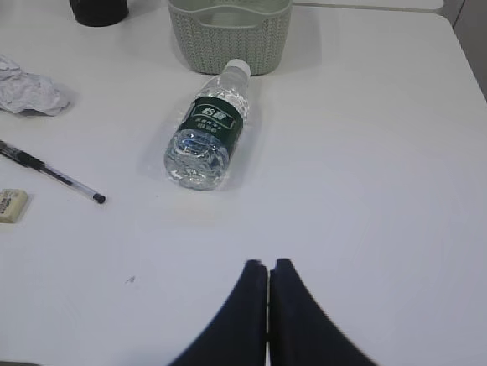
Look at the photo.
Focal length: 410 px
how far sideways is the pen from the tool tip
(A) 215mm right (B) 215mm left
B
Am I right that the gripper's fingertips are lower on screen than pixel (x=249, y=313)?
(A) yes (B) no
B
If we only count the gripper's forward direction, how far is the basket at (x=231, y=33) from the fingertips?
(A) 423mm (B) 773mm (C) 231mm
A
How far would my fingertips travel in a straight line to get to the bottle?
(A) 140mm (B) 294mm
B
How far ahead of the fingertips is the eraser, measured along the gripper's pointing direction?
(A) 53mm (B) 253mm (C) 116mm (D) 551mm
B
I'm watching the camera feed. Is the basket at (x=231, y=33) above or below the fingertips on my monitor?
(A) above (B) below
A
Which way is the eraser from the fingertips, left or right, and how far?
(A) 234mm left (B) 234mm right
A
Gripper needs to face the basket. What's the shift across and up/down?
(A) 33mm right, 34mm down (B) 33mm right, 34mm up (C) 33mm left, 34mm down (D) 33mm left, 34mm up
D
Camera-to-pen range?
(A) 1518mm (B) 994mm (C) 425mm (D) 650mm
C
